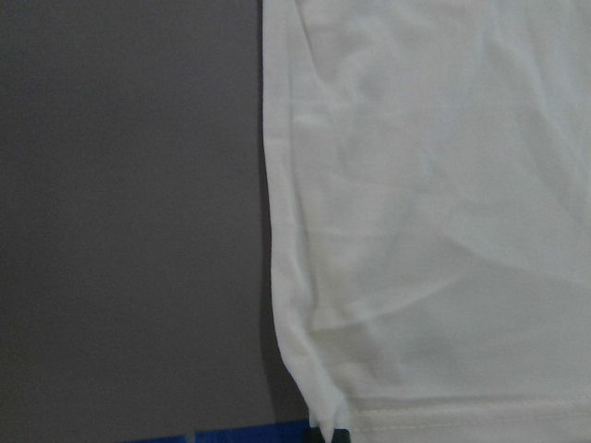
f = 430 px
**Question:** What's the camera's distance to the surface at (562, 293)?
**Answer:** 17.8 cm

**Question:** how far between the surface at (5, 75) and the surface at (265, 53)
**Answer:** 9.5 cm

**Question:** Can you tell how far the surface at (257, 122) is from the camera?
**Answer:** 16.6 cm

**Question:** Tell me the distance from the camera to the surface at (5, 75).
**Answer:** 15.5 cm

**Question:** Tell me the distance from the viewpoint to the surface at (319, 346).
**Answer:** 16.3 cm

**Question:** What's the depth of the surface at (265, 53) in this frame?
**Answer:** 16.6 cm

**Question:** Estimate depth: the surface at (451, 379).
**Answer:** 17.0 cm

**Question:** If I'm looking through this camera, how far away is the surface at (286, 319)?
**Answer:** 16.0 cm

